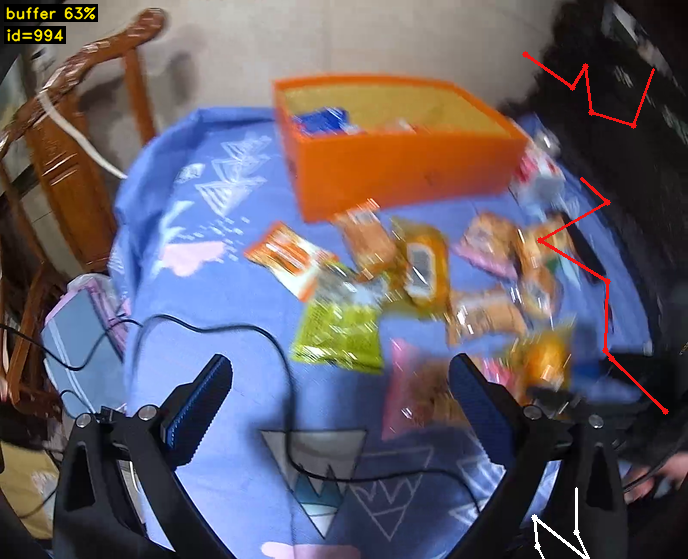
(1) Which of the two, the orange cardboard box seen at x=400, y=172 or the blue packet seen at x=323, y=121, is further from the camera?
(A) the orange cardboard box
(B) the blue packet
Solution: B
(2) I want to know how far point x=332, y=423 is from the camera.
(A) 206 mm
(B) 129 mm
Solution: A
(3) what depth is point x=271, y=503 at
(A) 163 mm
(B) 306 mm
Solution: A
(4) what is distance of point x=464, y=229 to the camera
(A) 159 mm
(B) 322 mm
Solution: B
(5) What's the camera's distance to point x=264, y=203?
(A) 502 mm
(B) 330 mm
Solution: B
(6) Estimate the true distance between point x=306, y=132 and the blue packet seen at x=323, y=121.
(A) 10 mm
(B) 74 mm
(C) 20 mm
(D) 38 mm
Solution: D
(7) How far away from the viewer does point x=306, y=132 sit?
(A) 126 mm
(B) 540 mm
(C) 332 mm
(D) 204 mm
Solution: C
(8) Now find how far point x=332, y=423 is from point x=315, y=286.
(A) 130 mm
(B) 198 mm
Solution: A
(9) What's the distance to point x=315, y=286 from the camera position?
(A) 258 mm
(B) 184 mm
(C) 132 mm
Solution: A
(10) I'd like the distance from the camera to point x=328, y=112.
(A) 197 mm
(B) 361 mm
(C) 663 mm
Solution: B
